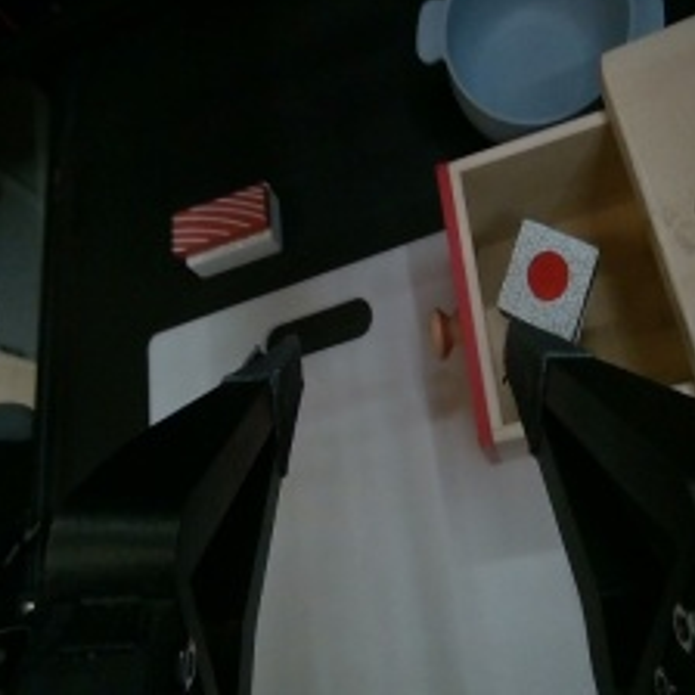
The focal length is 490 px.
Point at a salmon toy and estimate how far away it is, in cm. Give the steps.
Location: (224, 221)
Edge pixels: (172, 252), (277, 215)
Span in the image = sqrt((277 - 172)^2 + (252 - 215)^2) = 111 px
Physical span: about 8.8 cm
Distance from the camera = focal length * physical span / span in the image = 490 * 8.8 / 111 = 38.8 cm
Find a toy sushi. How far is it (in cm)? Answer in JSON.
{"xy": [544, 271], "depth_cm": 25.0}
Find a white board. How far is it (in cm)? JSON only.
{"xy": [324, 507], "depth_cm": 33.5}
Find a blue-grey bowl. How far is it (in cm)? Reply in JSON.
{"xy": [541, 23], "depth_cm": 38.8}
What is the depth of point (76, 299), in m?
0.432
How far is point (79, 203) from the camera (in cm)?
46.3
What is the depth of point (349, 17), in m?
0.447
